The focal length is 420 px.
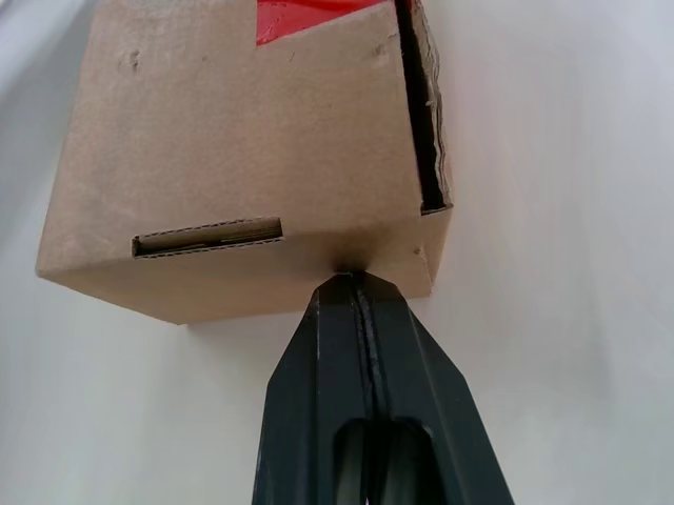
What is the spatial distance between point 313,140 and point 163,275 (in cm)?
4.5

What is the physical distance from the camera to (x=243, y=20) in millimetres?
100

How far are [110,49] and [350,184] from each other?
0.081 meters

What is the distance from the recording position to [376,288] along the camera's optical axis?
80 mm

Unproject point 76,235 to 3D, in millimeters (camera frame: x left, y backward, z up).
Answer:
(55, -90, 4)

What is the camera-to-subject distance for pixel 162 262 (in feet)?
0.284

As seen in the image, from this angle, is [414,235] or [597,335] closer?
[414,235]

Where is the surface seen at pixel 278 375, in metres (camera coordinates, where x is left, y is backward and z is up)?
(0.008, -0.065, -0.019)

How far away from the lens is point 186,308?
116 millimetres

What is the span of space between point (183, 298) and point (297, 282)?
3.2 cm

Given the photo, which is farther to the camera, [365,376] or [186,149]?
[186,149]

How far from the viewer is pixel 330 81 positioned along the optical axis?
8.5 centimetres

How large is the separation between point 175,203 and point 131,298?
3.5cm

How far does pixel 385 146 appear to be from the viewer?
0.254 ft

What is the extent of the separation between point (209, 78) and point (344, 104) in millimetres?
35

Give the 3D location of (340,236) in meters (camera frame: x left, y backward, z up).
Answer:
(-0.002, -0.078, 0.003)

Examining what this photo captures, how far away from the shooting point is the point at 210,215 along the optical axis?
83 millimetres

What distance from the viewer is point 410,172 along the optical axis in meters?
0.075

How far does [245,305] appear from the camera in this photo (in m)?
0.114

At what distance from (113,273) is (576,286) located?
11.8 cm
